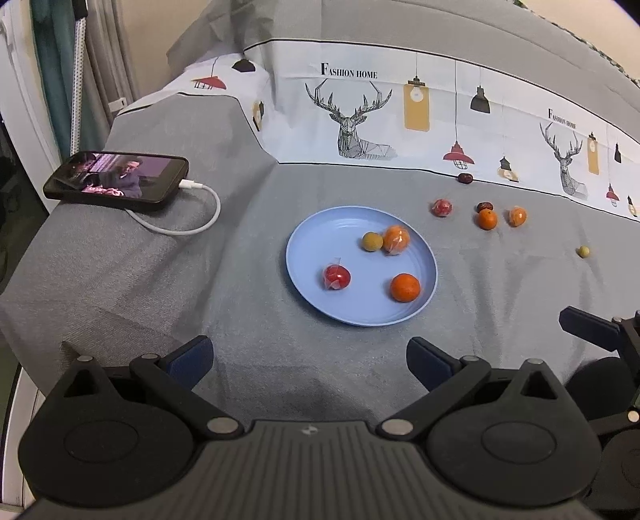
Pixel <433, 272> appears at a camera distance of 14.4 inches.
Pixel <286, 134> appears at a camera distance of 23.0 inches.
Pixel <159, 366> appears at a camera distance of 3.7 inches.
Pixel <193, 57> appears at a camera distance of 22.7 inches.
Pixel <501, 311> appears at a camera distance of 13.5 inches.
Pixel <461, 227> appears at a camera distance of 18.0 inches.
